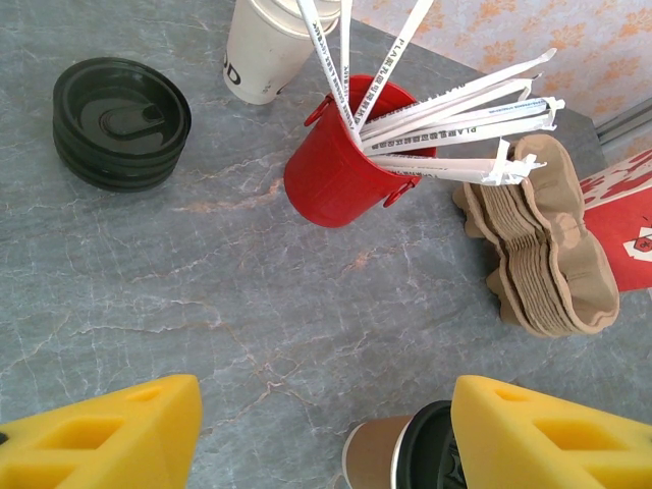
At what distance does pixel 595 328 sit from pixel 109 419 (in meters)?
0.452

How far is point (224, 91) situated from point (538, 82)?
548mm

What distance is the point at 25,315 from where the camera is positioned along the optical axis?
26.9 cm

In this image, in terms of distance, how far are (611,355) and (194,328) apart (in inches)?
22.21

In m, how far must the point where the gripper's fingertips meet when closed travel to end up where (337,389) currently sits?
0.276

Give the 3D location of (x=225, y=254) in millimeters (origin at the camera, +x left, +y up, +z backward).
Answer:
(82, -8, -347)

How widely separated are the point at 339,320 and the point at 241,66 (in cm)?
25.2

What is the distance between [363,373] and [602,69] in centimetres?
64.9

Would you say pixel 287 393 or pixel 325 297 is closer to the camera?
pixel 287 393

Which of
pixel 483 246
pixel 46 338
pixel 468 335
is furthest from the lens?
pixel 483 246

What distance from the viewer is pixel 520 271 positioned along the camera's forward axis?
1.372 ft

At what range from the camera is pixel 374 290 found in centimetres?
40.5

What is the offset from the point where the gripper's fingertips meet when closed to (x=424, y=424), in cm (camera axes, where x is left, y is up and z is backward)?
(-6.8, -8.5, -17.2)

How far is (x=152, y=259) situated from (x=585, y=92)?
30.01 inches

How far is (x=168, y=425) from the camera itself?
7.6 cm

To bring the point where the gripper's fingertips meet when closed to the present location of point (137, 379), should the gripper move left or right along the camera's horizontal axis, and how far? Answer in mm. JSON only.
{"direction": "left", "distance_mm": 134}

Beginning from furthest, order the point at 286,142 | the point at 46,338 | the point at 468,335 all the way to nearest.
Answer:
1. the point at 468,335
2. the point at 286,142
3. the point at 46,338

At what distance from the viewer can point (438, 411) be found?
0.890 feet

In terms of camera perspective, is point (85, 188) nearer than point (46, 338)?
No

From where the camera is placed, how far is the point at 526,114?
0.293 metres

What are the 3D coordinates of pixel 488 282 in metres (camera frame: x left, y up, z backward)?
(-0.200, -0.044, -0.477)

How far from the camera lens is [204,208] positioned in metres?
0.351

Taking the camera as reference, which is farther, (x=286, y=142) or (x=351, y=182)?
(x=286, y=142)

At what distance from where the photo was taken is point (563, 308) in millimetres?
388

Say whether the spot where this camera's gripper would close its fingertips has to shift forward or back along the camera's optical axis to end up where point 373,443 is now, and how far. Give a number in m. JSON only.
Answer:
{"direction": "forward", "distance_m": 0.203}

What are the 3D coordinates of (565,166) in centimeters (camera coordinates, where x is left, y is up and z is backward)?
(-27.5, 8.8, -44.6)

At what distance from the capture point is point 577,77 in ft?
2.181
